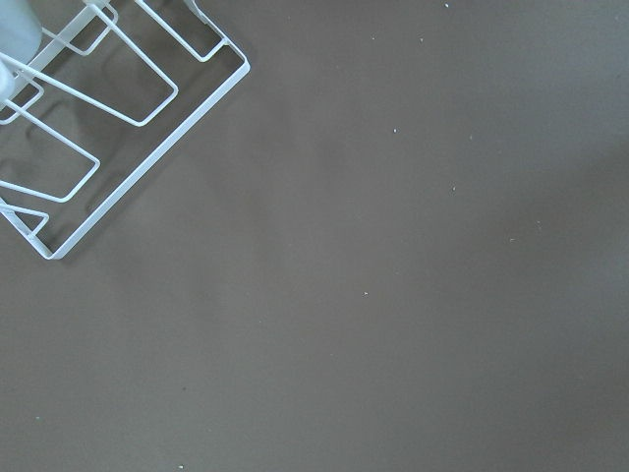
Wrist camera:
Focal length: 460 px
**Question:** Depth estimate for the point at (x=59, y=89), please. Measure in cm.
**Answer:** 38.1 cm.

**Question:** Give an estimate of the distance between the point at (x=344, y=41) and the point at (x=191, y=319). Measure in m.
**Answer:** 0.257 m.

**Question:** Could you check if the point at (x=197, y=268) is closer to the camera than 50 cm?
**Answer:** Yes.

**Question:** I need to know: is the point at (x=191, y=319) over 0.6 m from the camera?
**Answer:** No.

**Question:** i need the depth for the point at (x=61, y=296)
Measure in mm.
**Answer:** 375 mm.

